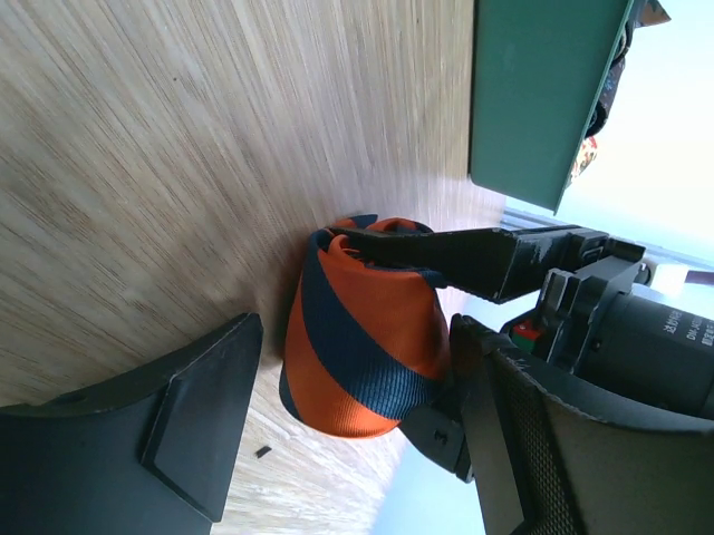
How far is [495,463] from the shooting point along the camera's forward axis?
0.10m

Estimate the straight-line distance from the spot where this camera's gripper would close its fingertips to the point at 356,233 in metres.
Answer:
0.04

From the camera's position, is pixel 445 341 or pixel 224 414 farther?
pixel 445 341

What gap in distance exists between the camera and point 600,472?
0.187 ft

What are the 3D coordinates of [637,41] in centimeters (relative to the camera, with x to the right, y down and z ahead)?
(32.0, -25.9, 49.5)

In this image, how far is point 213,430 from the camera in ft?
0.34

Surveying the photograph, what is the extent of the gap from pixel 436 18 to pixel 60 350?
216 mm

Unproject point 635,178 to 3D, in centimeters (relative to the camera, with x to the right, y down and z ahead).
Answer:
(41.3, -13.2, 64.7)

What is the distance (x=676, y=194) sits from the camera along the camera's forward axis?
0.63 meters

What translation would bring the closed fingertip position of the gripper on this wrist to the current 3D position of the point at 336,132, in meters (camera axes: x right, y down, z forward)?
(-0.006, -0.069, 0.015)

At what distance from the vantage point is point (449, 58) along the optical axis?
0.835 ft

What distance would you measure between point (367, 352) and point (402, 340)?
0.01 metres

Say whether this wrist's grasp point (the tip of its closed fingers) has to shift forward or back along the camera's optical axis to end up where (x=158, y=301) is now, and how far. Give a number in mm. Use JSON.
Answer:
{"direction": "back", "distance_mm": 39}

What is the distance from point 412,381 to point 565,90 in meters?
0.23

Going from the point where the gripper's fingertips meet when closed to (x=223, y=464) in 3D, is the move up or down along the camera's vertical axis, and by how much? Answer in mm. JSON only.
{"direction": "down", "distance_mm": 33}

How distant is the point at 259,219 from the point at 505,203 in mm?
748

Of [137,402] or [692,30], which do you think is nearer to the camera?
[137,402]

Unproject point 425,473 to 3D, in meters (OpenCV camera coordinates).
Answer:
(0.097, 0.300, 0.632)

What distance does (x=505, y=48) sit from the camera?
27.6cm

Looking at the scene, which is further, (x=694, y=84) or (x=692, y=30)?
(x=694, y=84)

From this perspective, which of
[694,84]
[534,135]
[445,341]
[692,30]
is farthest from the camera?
[694,84]

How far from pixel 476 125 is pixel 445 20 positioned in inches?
4.98

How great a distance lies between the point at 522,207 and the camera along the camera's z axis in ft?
2.69

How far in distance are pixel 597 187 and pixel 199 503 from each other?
0.75 meters

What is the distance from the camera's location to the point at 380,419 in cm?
14.3

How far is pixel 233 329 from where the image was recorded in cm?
12.0

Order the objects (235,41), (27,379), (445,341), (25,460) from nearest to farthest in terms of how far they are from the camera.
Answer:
(25,460) < (27,379) < (235,41) < (445,341)
